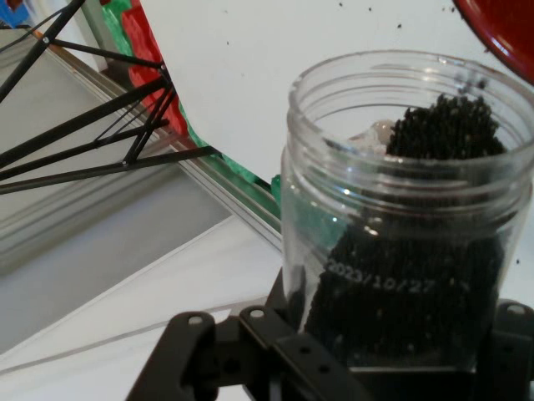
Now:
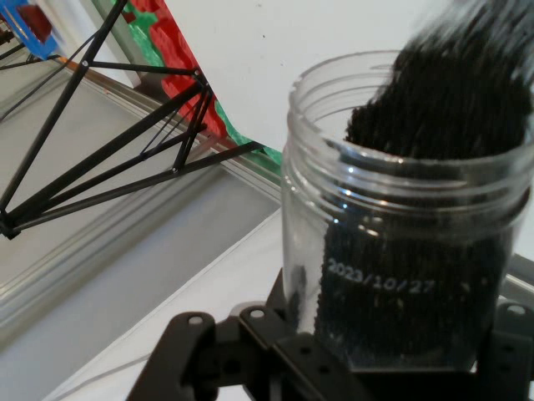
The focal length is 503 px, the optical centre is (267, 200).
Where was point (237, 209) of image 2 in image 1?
[187, 211]
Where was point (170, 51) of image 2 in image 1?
[140, 41]
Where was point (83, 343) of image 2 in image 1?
[4, 331]
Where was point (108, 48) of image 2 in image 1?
[78, 27]
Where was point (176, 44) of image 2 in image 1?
[146, 35]
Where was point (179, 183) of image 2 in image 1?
[130, 177]
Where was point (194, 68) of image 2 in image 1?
[161, 63]
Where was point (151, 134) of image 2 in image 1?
[110, 121]
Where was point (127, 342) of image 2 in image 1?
[50, 336]
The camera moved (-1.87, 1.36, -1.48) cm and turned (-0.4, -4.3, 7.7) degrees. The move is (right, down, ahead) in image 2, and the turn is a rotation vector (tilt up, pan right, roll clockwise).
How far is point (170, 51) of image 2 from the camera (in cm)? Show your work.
Match in image 1: (140, 41)
Lens distortion: small
Corrected for the turn = (140, 41) rotated by (0.4, 4.3, -7.7) degrees = (159, 56)
Shift in x = 159 - 170 = -11 px
Pixels from centre = 159 - 267 = -108 px
Depth = (focal length * move right - pixels from centre * move ahead) / shift = (503 * (-1.87) - (-108) * (-1.48)) / (-11) = (-940.61 - 159.84) / (-11) = -1100.45 / (-11) = 100.0 cm
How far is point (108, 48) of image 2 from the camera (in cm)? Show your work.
Match in image 1: (78, 27)
Lens distortion: small
Corrected for the turn = (78, 27) rotated by (0.4, 4.3, -7.7) degrees = (99, 51)
Shift in x = 99 - 108 = -9 px, too small to triangulate
Estimated depth ~ 121.6 cm
